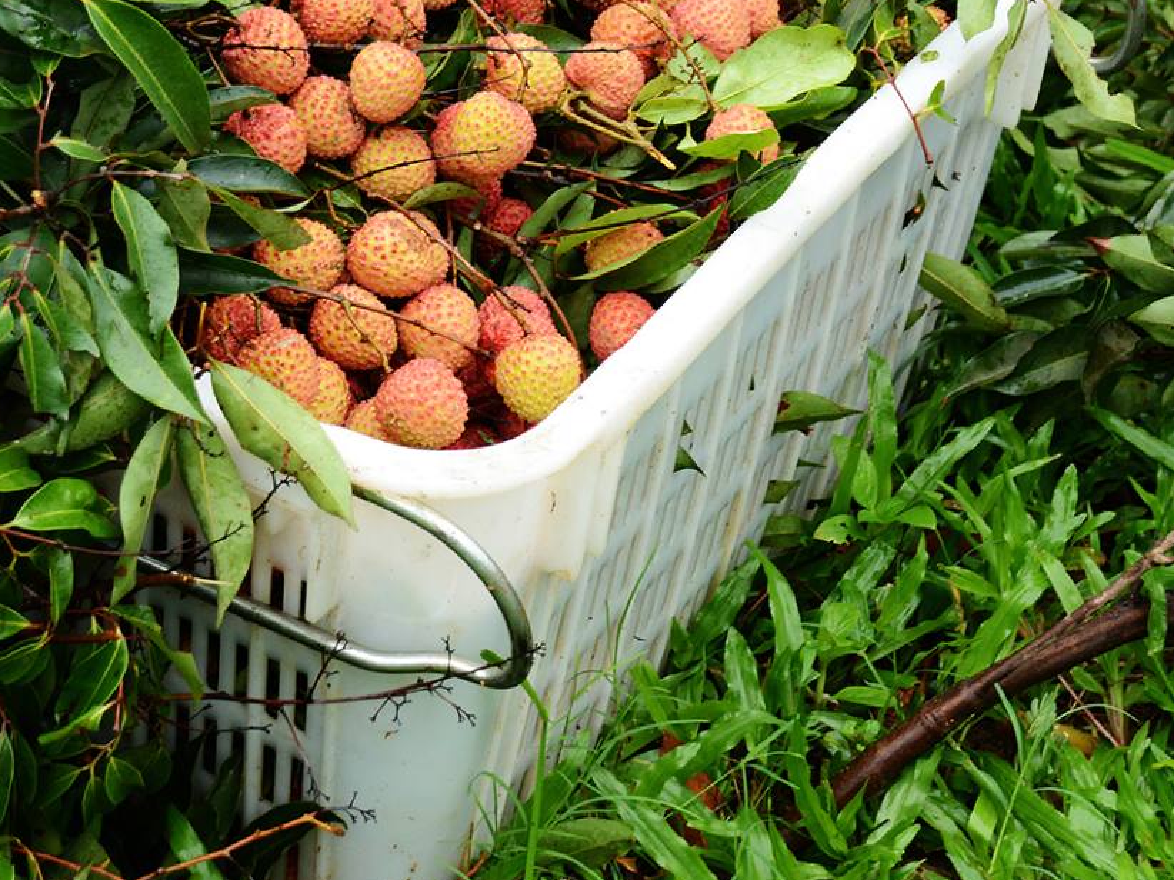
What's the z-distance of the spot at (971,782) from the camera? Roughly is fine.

137 cm.

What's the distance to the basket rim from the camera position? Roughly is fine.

124 cm.

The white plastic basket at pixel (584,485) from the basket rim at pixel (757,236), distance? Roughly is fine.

14 cm.

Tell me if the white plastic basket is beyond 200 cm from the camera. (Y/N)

N.

